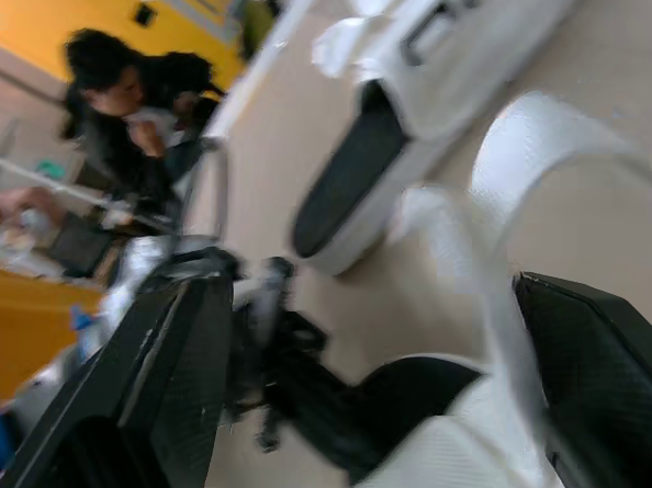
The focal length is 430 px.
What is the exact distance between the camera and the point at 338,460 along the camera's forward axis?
0.590ft

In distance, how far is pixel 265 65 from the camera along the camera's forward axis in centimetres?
67.4

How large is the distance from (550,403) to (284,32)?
68.7cm

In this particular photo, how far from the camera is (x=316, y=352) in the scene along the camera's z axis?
220mm

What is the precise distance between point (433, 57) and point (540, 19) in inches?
2.56

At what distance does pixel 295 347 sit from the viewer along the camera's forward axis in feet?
0.692

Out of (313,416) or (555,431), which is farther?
(313,416)

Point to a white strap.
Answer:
(529,143)

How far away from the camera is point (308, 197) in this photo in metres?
0.311

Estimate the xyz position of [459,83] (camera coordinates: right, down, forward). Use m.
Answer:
(0.073, -0.088, 0.232)

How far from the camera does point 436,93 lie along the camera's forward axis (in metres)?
0.229

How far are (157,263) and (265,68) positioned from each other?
0.527 m

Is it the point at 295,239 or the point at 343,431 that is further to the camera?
the point at 295,239

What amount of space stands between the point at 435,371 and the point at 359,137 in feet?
0.552

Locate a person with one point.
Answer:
(113, 100)

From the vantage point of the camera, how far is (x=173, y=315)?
71mm

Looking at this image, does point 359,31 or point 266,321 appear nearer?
point 266,321

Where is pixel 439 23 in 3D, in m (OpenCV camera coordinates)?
(0.056, -0.109, 0.209)

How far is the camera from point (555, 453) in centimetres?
6.9
